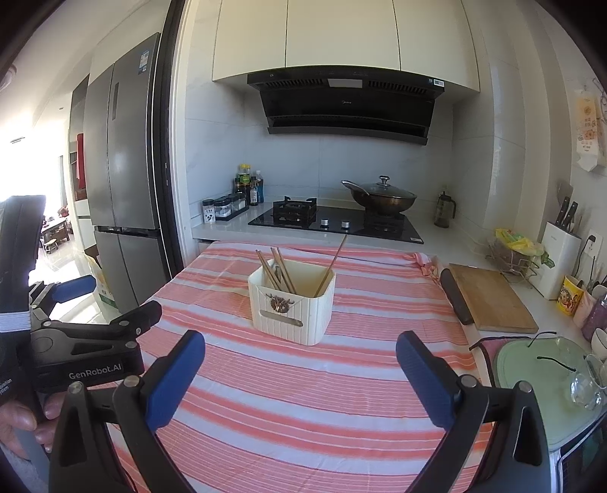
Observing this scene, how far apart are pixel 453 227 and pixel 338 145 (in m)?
0.775

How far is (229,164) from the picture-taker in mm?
1190

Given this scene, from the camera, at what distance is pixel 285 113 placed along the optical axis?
3.449ft

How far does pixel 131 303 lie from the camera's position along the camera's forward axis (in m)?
1.327

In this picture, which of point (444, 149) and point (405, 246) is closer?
point (405, 246)

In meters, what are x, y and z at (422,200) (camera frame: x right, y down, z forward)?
(0.713, -0.358, 1.191)

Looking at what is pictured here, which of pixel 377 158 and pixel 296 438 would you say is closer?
pixel 296 438

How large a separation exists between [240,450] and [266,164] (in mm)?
1399

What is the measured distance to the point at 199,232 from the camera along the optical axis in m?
0.971

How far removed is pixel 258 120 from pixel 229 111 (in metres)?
0.222

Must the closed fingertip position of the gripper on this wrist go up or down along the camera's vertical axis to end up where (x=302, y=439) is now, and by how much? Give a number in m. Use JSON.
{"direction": "down", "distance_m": 0.229}

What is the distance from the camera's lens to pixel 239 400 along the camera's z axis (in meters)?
0.336

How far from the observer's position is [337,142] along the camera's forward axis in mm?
1186

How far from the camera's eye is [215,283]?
66.6 centimetres

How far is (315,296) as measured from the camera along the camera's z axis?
50.6cm

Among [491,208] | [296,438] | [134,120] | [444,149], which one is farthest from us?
[444,149]

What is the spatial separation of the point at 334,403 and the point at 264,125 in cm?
141.7

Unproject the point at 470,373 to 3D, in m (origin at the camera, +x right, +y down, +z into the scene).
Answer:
(0.354, 0.232, 0.345)

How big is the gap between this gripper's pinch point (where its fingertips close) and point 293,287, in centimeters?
39.3

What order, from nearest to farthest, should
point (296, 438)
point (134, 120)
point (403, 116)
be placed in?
point (296, 438) < point (134, 120) < point (403, 116)

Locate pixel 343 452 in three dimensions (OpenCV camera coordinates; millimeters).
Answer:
(65, 280, 254)

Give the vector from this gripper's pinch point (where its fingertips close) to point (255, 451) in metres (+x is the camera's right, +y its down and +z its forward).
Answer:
(-0.065, 0.240, 0.124)

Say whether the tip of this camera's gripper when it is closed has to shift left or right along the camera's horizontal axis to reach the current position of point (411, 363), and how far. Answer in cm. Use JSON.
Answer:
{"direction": "right", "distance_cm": 5.4}

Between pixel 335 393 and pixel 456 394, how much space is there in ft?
1.127

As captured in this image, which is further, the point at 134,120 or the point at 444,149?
the point at 444,149

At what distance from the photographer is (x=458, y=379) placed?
0.069 m

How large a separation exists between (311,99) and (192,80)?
584mm
